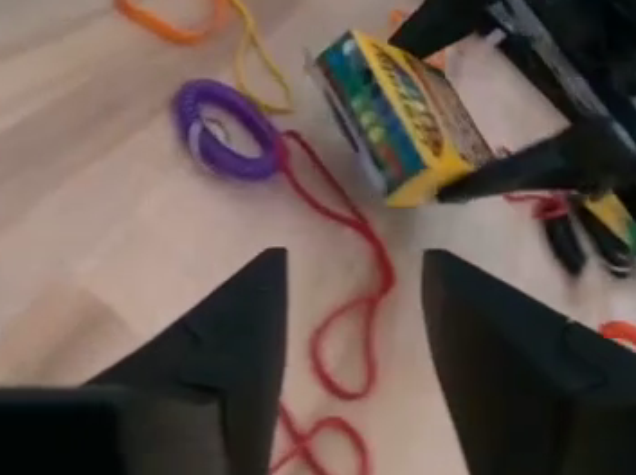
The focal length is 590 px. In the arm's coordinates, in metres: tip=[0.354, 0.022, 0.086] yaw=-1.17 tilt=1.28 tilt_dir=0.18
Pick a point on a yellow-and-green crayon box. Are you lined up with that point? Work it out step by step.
Yellow-and-green crayon box: at (391, 94)
Spot straight below the gripper: (144, 450)
Error right in the image ~ 0.050 m
Error up in the image ~ 0.139 m
Image right, in the arm's axes = (cos(yaw), sin(yaw)) = (cos(-1.17), sin(-1.17)) = (0.390, -0.921)
Image up, in the arm's axes = (-sin(yaw), cos(yaw)) = (0.921, 0.390)
Move = error right * image right + error up * image up = 0.050 * (0.390, -0.921) + 0.139 * (0.921, 0.390) = (0.148, 0.008) m
Target = tip + move = (0.354, 0.022) + (0.148, 0.008) = (0.502, 0.030) m
Length of the move = sqrt(0.148**2 + 0.008**2) = 0.148 m
Lined up (within 0.02 m)? 0.148 >= 0.02, so no
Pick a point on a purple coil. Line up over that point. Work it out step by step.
Purple coil: at (202, 92)
Spot straight below the gripper: (144, 450)
Error right in the image ~ -0.014 m (measured in the arm's xy plane; from this camera angle, the point appears right of the landing spot)
Error up in the image ~ 0.143 m
Image right, in the arm's axes = (cos(yaw), sin(yaw)) = (cos(-1.17), sin(-1.17)) = (0.390, -0.921)
Image up, in the arm's axes = (-sin(yaw), cos(yaw)) = (0.921, 0.390)
Move = error right * image right + error up * image up = -0.014 * (0.390, -0.921) + 0.143 * (0.921, 0.390) = (0.126, 0.069) m
Target = tip + move = (0.354, 0.022) + (0.126, 0.069) = (0.480, 0.091) m
Length of the move = sqrt(0.126**2 + 0.069**2) = 0.144 m
Already lined up (within 0.02 m)? 0.144 >= 0.02, so no
